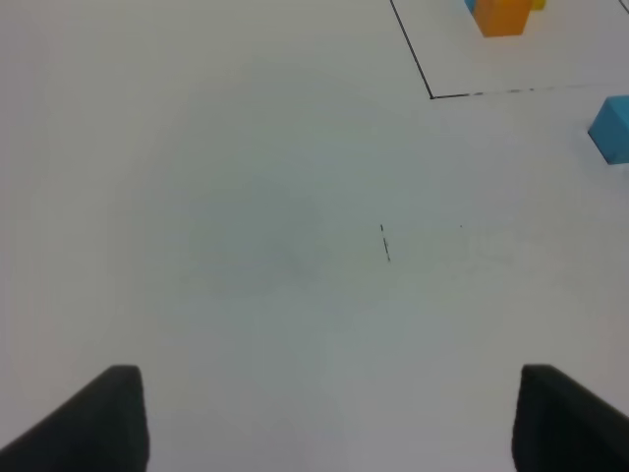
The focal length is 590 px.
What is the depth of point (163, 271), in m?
0.42
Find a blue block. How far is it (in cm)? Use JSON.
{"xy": [614, 129], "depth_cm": 48.0}
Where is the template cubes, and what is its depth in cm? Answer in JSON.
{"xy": [503, 16], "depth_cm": 57.4}
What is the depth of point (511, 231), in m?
0.45
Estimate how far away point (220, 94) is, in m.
0.53
